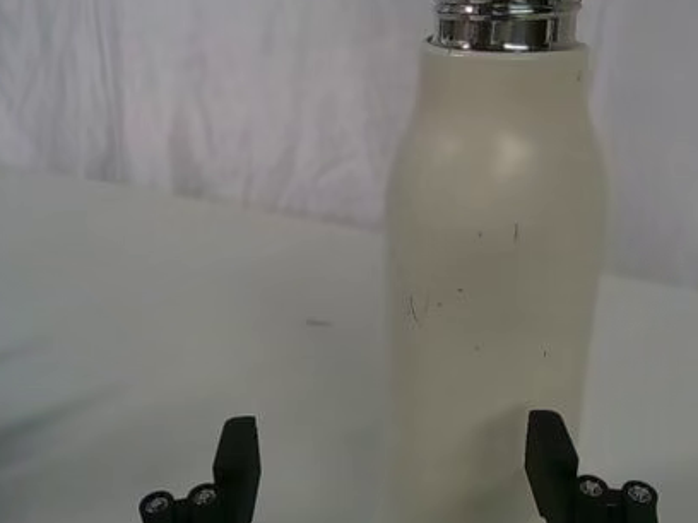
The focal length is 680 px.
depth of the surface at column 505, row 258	0.182 m
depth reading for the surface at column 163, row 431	0.364 m
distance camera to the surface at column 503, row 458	0.210 m
